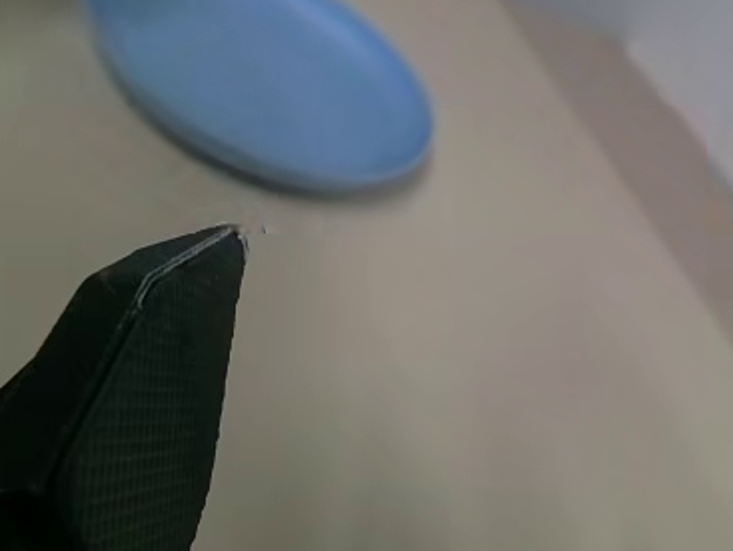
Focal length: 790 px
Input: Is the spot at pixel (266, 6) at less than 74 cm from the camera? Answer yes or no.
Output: Yes
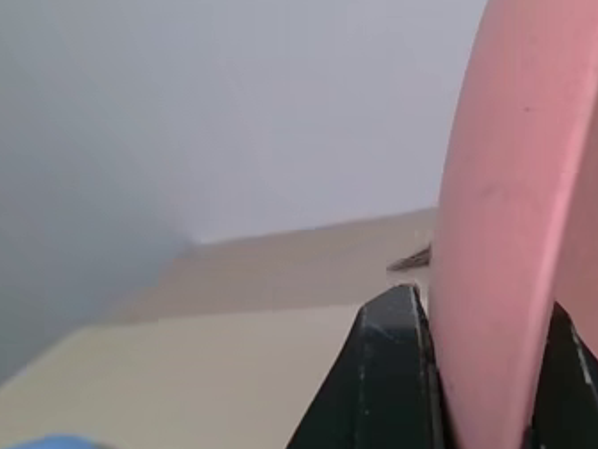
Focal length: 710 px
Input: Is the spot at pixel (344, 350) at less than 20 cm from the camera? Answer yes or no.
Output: Yes
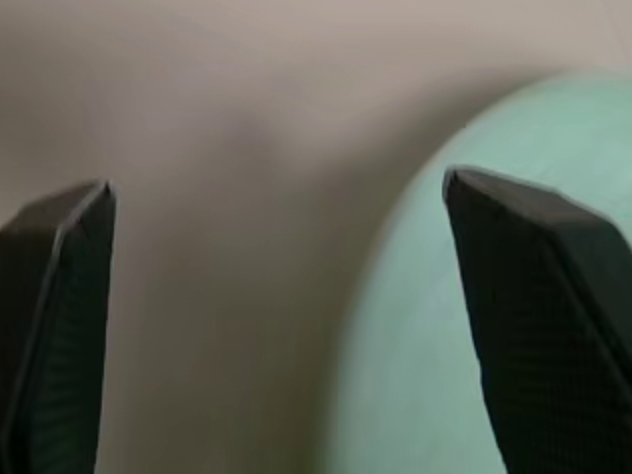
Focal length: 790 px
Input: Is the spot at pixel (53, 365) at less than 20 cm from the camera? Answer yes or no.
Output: Yes
